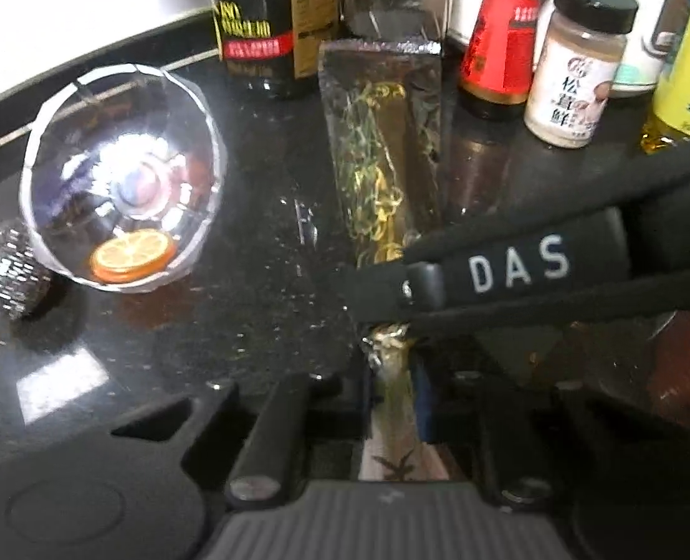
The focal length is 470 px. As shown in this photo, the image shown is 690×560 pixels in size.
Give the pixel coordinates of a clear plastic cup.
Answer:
(126, 181)

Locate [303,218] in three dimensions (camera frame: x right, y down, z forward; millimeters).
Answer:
(-24, -34, 261)

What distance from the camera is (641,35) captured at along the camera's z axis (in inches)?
10.31

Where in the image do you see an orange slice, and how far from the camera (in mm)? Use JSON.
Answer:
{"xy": [134, 255], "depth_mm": 219}

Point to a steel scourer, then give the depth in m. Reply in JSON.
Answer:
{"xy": [6, 272], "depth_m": 0.197}

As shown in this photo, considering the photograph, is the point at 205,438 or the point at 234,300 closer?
the point at 205,438

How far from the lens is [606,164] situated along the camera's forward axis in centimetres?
29.5

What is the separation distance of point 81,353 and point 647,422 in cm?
23.5

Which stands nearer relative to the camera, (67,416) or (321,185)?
(67,416)

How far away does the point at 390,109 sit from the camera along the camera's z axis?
0.518ft

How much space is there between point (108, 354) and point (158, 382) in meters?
0.034

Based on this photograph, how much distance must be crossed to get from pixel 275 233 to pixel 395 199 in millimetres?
115

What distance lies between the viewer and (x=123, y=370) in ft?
0.666

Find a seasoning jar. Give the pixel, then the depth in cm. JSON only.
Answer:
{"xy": [577, 59], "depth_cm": 24.5}

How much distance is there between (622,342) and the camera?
0.206 m

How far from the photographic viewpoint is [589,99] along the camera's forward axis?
0.264 meters

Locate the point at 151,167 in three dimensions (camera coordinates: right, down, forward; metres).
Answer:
(-0.110, -0.061, 0.239)

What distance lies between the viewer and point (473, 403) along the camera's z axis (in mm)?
90

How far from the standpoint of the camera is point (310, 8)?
28.4 cm

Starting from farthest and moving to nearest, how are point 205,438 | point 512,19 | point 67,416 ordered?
point 512,19 > point 67,416 > point 205,438

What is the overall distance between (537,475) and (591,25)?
276 millimetres
